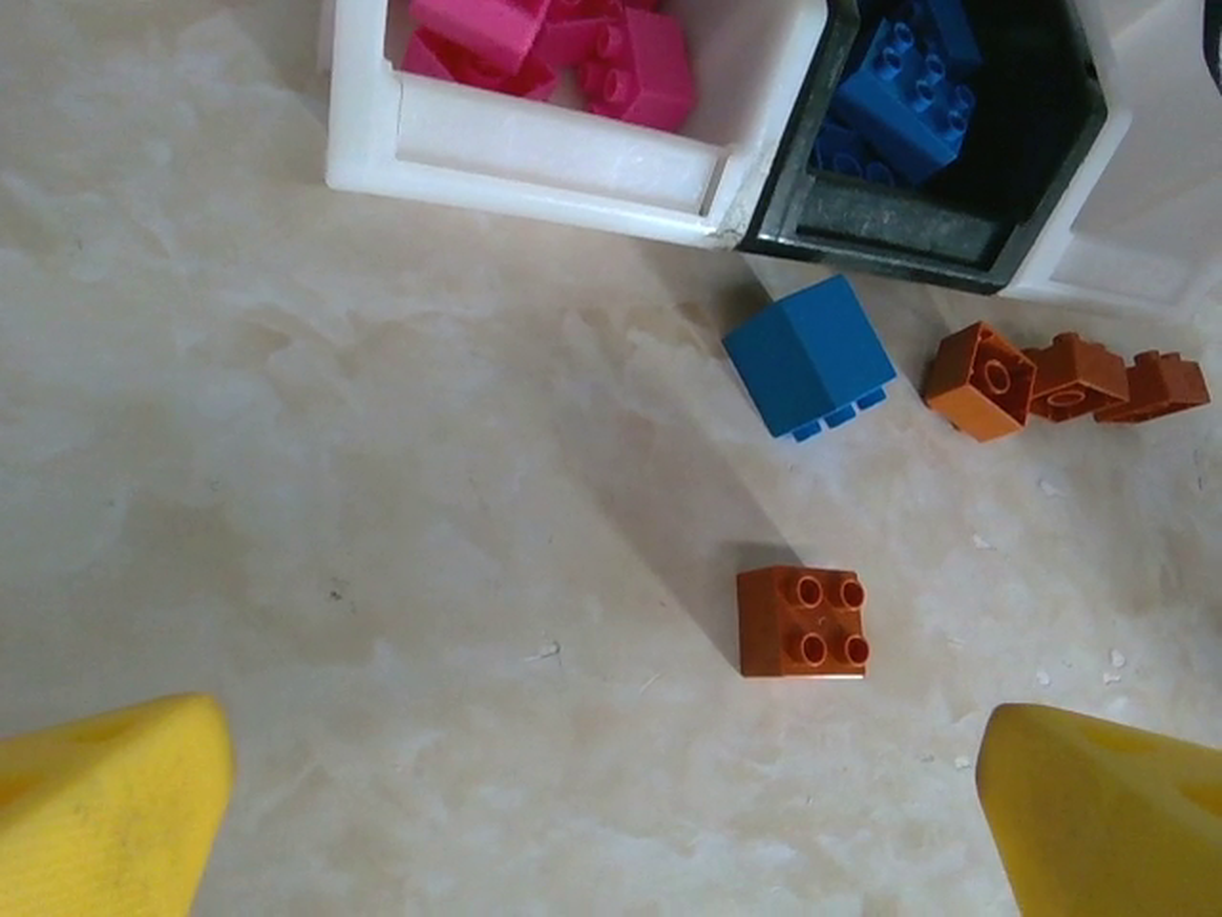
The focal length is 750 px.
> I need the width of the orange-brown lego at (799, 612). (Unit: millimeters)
It's about 36mm across.
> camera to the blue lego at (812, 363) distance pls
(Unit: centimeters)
Approximately 22.7cm.
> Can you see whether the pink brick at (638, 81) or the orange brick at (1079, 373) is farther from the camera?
The orange brick is further.
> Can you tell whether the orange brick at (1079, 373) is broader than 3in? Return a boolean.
false
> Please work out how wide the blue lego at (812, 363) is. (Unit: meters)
Probably around 0.043m.
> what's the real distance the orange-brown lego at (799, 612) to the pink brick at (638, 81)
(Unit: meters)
That's roughly 0.164m.
